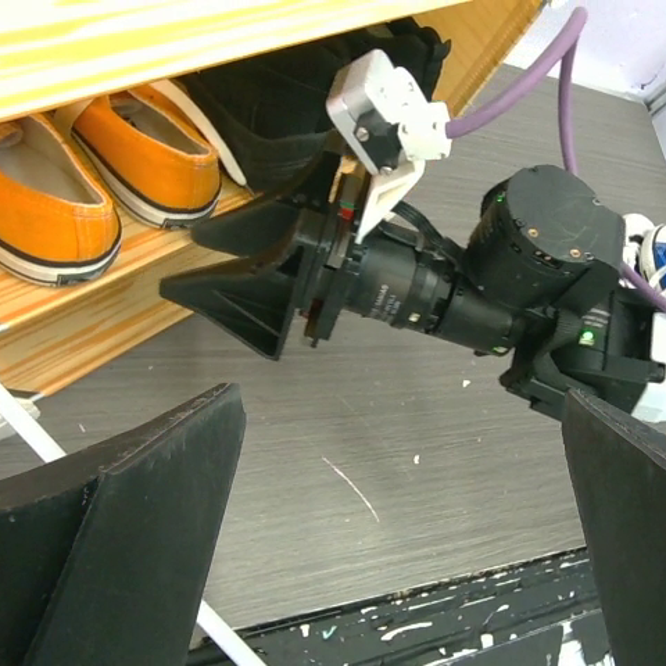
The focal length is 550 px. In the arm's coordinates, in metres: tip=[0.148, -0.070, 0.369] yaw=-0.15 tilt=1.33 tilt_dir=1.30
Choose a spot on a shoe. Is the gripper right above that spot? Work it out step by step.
Shoe: pixel (40, 215)
Where the gripper would land: (212, 516)
Gap right in the image ≈ -0.129 m
Gap up in the image ≈ 0.115 m
Image right, in the arm's axes = (cos(yaw), sin(yaw)) = (cos(-0.15), sin(-0.15)) = (0.989, -0.149)
Image up, in the arm's axes = (-sin(yaw), cos(yaw)) = (0.149, 0.989)
Move = gap right × image right + gap up × image up = -0.129 × (0.989, -0.149) + 0.115 × (0.149, 0.989) = (-0.110, 0.133) m
Goal = tip + move = (0.148, -0.070) + (-0.110, 0.133) = (0.038, 0.063) m
Length of the move = √((-0.110)² + 0.133²) = 0.173 m
Lined up (within 0.02 m)? 0.173 ≥ 0.02, so no
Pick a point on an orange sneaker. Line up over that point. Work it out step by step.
Orange sneaker: pixel (142, 144)
Where the gripper would land: (212, 516)
Gap right in the image ≈ -0.095 m
Gap up in the image ≈ 0.179 m
Image right, in the arm's axes = (cos(yaw), sin(yaw)) = (cos(-0.15), sin(-0.15)) = (0.989, -0.149)
Image up, in the arm's axes = (-sin(yaw), cos(yaw)) = (0.149, 0.989)
Move = gap right × image right + gap up × image up = -0.095 × (0.989, -0.149) + 0.179 × (0.149, 0.989) = (-0.067, 0.191) m
Goal = tip + move = (0.148, -0.070) + (-0.067, 0.191) = (0.081, 0.121) m
Length of the move = √((-0.067)² + 0.191²) = 0.202 m
Lined up to begin with (within 0.02 m)? 0.202 ≥ 0.02, so no
